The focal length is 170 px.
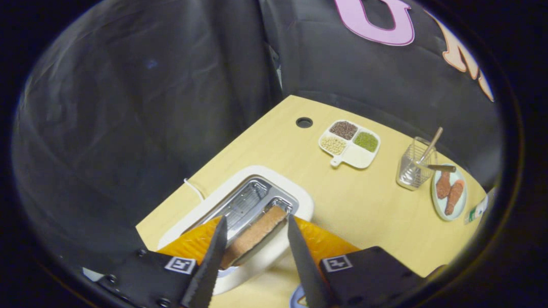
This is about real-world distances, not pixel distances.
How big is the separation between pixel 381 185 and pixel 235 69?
0.680 m

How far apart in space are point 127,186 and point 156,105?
0.365 metres

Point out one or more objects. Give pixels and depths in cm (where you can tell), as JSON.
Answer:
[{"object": "glass cup", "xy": [415, 171]}, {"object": "plate", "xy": [458, 210]}, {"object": "white toaster", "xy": [304, 202], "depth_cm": 19.3}, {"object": "divided dish", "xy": [356, 157], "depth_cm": 40.7}, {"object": "worktop", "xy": [364, 204], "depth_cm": 33.5}]

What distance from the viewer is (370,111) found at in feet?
2.019

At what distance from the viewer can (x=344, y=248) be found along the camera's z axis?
0.084 m

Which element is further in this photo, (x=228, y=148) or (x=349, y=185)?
(x=228, y=148)

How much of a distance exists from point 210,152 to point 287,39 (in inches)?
25.87

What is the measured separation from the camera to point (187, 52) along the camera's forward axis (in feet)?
1.352

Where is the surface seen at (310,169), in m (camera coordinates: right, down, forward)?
(0.096, 0.045, 0.427)

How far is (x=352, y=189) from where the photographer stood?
14.45 inches

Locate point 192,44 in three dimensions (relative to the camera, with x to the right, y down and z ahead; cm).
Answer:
(-27.1, -44.1, 40.6)

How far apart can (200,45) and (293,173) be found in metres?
0.585

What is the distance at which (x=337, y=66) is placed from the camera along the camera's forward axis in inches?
21.54

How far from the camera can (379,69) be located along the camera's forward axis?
0.442m

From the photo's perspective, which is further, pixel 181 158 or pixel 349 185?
pixel 181 158

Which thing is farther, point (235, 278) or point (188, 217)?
point (188, 217)

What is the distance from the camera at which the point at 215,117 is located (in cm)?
61.6

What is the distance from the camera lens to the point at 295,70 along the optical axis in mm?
671
